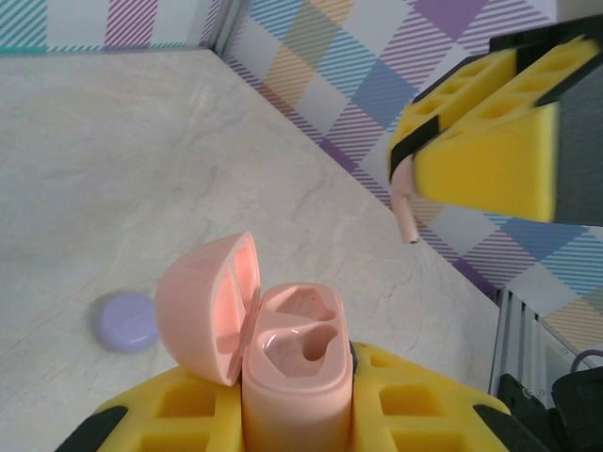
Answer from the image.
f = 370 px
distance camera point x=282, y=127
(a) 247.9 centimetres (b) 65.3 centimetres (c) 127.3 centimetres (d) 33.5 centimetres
b
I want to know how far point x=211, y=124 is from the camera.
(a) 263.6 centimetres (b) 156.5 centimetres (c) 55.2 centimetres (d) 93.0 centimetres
c
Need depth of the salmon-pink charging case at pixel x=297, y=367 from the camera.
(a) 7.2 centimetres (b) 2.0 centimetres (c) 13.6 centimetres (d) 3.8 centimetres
a
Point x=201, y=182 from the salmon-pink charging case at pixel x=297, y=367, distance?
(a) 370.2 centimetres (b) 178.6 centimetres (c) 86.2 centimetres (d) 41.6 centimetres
d
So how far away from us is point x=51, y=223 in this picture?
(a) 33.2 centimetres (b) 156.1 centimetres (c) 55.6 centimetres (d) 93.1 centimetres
a
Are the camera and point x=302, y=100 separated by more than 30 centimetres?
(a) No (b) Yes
b
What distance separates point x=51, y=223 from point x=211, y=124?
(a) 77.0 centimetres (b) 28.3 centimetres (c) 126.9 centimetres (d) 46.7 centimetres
b
